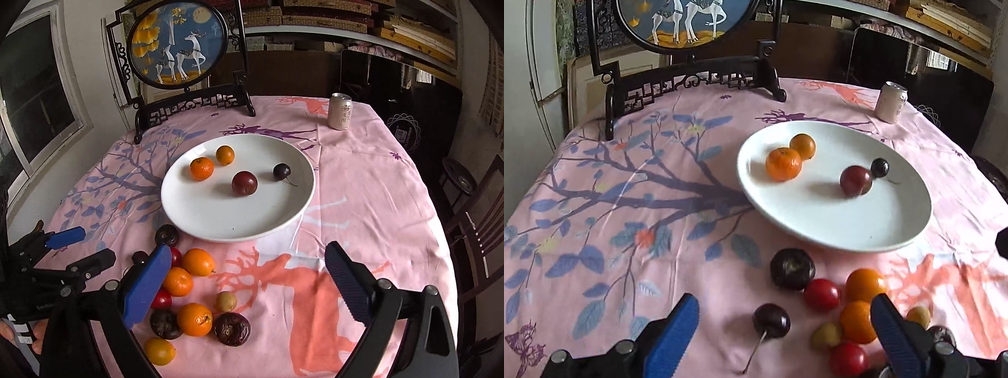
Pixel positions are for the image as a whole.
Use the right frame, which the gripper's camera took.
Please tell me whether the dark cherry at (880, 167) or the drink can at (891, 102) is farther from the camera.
The drink can.

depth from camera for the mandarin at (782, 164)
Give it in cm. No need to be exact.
30 cm.

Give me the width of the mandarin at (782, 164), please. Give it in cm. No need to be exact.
4 cm.

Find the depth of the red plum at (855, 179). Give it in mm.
293 mm.

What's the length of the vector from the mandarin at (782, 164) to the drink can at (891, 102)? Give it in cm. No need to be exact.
37 cm.

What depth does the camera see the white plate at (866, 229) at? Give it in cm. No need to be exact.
28 cm.

